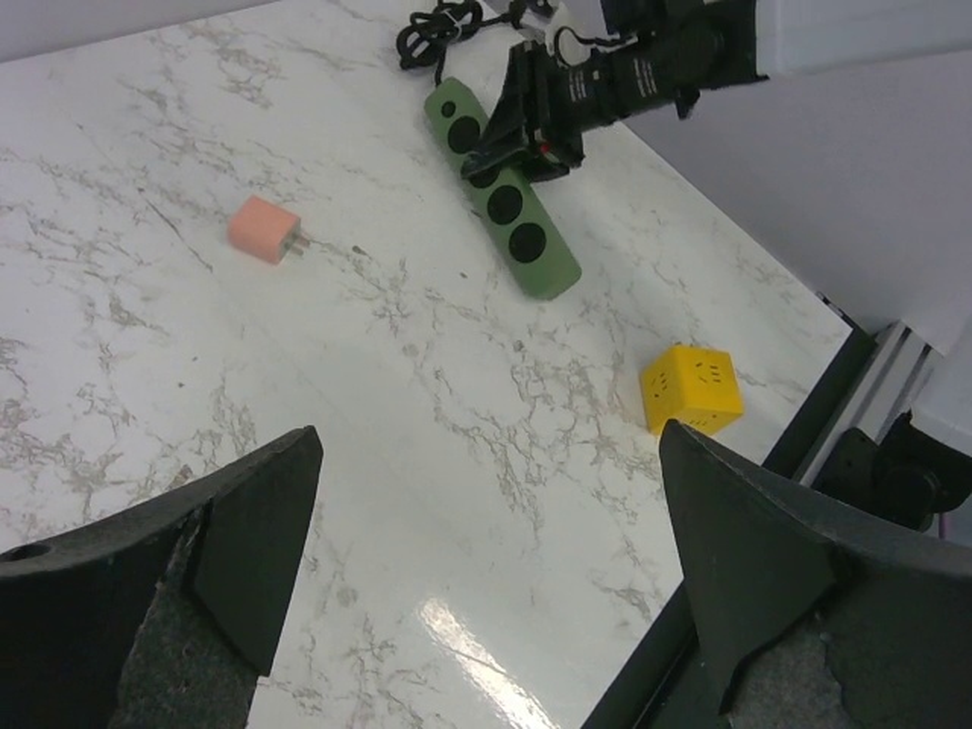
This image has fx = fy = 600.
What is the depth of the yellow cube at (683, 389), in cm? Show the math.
Actual size ≈ 7.9 cm
Edge pixels: (643, 389), (738, 389)
Apparent size = 738 − 643 = 95 px
Distance = focal length × actual size / apparent size = 600 × 7.9 / 95 = 49.9 cm
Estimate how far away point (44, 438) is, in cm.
37.7
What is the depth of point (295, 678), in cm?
35.6
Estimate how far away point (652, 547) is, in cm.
46.9
